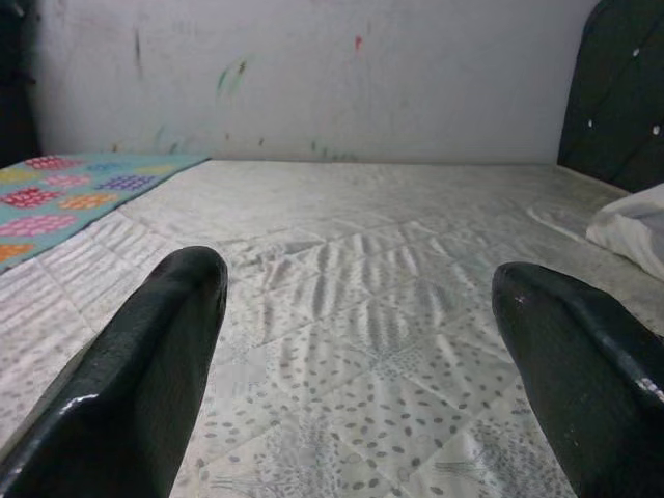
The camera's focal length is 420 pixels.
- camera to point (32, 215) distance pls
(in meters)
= 0.853
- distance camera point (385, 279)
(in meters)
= 0.592
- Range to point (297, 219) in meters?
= 0.842
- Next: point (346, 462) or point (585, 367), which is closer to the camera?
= point (585, 367)
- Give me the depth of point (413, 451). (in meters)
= 0.315
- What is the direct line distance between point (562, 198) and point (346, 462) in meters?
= 0.968
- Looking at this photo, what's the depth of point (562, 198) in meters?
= 1.045
